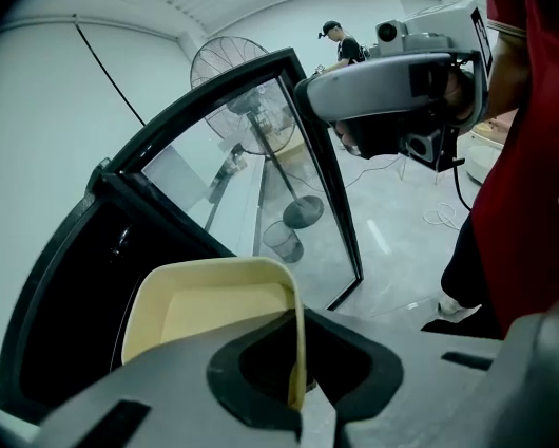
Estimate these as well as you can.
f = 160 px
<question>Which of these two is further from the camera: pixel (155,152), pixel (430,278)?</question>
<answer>pixel (430,278)</answer>
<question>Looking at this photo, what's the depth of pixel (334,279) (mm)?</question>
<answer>763 millimeters</answer>
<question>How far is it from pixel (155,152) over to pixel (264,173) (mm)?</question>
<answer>217 millimeters</answer>
